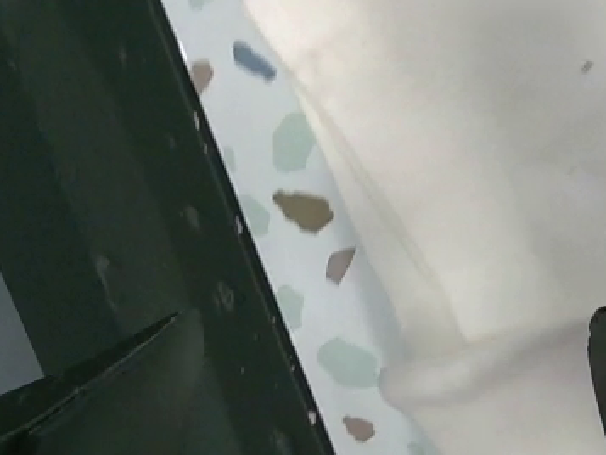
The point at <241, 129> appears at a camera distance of 8.2 inches.
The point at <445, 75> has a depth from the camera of 6.8 inches.
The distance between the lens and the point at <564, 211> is 6.4 inches.
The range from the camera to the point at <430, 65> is 6.9 inches.
